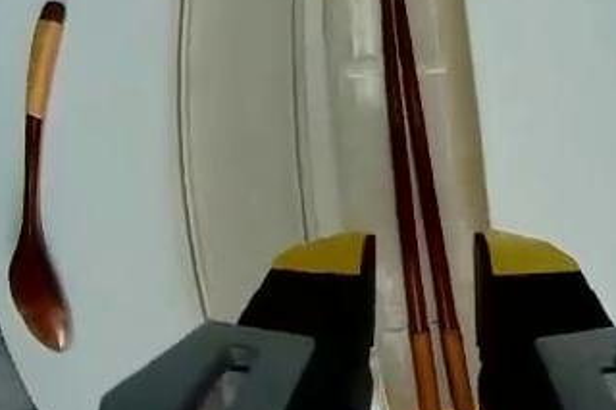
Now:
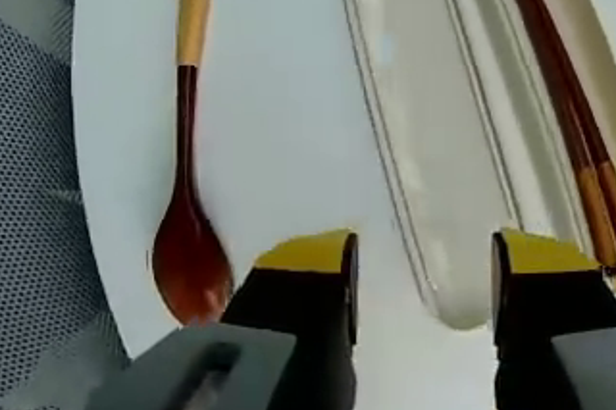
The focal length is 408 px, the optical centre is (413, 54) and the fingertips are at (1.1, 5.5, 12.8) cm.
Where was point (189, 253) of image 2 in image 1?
[32, 288]
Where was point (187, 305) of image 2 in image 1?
[35, 328]
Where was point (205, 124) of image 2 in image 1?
[47, 174]
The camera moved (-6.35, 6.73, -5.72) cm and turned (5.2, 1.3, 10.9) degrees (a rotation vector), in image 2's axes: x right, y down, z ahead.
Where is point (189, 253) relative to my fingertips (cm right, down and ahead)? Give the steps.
In image 1: (32, 288)
Lens distortion: too large to triangulate
Estimated depth ≈ 14.4 cm
Right of the camera ≈ -9.9 cm
Down from the camera ≈ 8.8 cm
Offset = (right, down, depth) - fingertips = (-9.9, 8.8, 14.4) - (1.1, 5.5, 12.8) = (-11.0, 3.3, 1.6) cm
Between the fingers? no
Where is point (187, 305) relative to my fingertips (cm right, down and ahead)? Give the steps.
In image 1: (35, 328)
Lens distortion: too large to triangulate
Estimated depth ≈ 13.6 cm
Right of the camera ≈ -10.1 cm
Down from the camera ≈ 11.2 cm
Offset = (right, down, depth) - fingertips = (-10.1, 11.2, 13.6) - (1.1, 5.5, 12.8) = (-11.2, 5.7, 0.8) cm
Between the fingers? no
